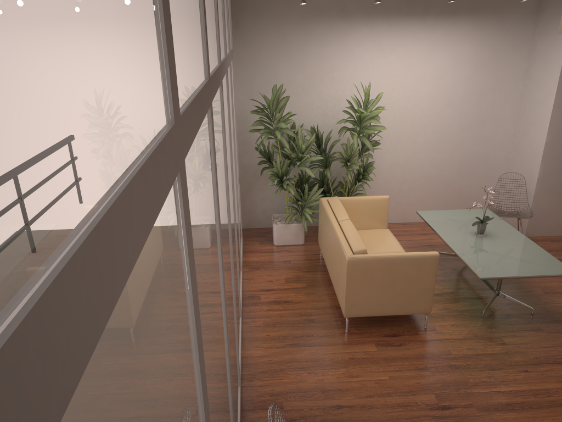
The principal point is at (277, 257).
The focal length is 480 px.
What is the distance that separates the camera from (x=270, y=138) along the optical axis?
6.08 meters

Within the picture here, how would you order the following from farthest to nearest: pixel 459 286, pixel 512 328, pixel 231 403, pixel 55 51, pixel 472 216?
pixel 472 216
pixel 459 286
pixel 512 328
pixel 231 403
pixel 55 51

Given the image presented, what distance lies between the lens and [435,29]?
625cm

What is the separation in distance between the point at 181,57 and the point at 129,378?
88 cm

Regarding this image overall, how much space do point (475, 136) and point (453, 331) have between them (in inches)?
136

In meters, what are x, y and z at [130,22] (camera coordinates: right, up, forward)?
(-0.20, 0.33, 0.67)

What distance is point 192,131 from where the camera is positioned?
50.8 inches

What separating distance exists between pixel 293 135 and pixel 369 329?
8.45 ft

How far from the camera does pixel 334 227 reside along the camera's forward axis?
5.06 metres

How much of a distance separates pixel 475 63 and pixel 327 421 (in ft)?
17.2

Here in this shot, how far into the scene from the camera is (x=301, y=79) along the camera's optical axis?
641 centimetres

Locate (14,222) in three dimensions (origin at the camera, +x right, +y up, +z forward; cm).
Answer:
(-18, 2, 32)

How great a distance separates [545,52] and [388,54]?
77.4 inches

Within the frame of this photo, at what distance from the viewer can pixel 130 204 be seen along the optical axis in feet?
1.99

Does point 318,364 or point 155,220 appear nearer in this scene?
point 155,220

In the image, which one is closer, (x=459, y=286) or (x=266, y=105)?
(x=459, y=286)

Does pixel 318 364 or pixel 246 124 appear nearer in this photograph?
pixel 318 364

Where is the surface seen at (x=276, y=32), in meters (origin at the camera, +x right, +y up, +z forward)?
(-0.01, 2.86, 6.16)

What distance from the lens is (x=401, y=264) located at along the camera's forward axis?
14.5 ft

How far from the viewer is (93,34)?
504 mm

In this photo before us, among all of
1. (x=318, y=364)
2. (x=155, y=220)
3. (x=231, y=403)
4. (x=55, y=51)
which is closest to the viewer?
(x=55, y=51)

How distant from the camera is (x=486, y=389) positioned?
3.94m

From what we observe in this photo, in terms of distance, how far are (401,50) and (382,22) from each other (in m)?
0.43
